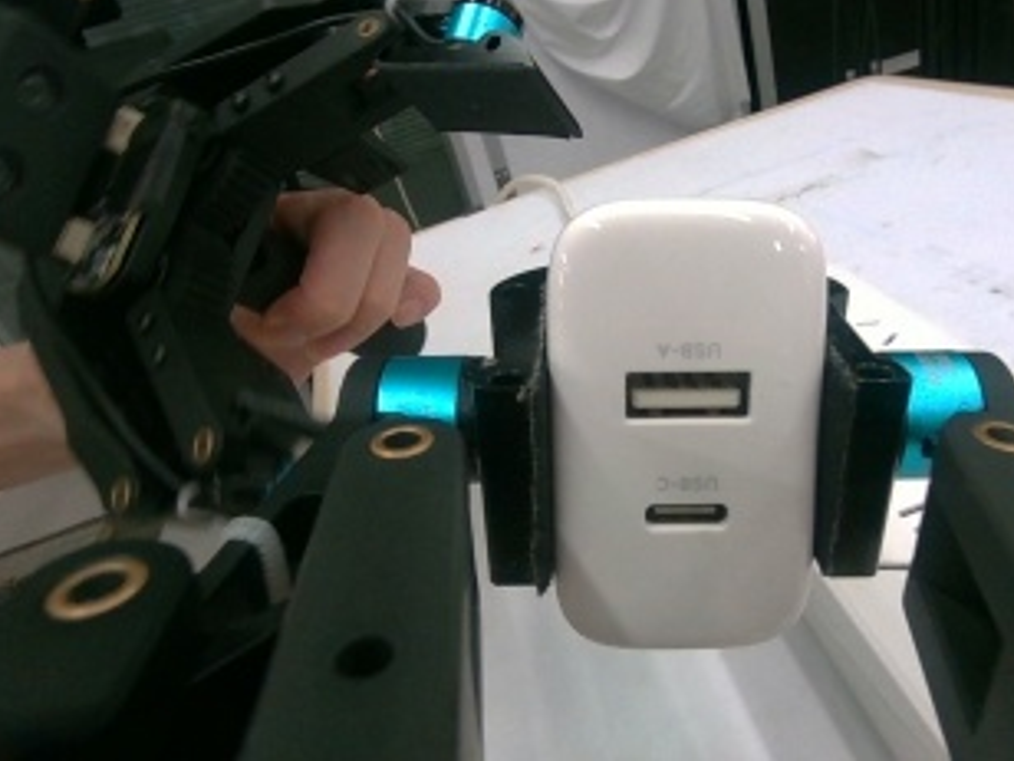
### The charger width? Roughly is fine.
3 centimetres

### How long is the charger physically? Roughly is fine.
6 centimetres

